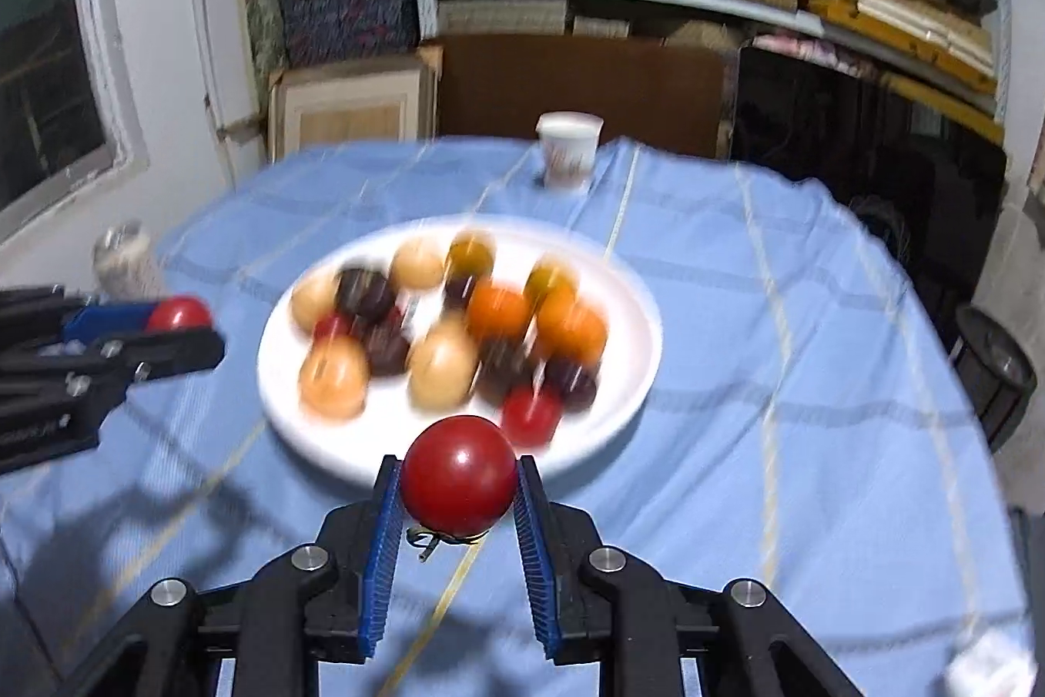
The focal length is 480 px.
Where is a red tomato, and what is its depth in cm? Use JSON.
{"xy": [458, 470], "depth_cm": 10.7}
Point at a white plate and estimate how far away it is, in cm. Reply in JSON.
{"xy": [364, 435], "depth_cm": 26.4}
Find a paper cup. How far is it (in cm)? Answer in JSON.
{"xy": [570, 135], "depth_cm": 46.8}
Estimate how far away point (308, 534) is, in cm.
22.6
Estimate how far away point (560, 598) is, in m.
0.07
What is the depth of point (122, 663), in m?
0.05
